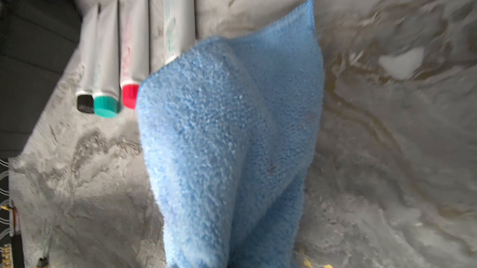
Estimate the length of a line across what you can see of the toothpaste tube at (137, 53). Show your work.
Actual size ≈ 3.5 cm
Edges: (121, 53), (149, 54)
Size in the image = √((149 - 121)² + (54 - 53)²) = 28 px
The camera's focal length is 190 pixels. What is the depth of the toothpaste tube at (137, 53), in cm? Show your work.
Distance from the camera = focal length · actual size / size in the image = 190 · 3.5 / 28 = 23.8 cm
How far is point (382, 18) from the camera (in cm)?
12.8
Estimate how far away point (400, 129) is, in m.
0.123
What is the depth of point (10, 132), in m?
0.411
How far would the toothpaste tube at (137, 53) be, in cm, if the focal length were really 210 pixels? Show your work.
Distance from the camera = focal length · actual size / size in the image = 210 · 3.5 / 28 = 26.2 cm
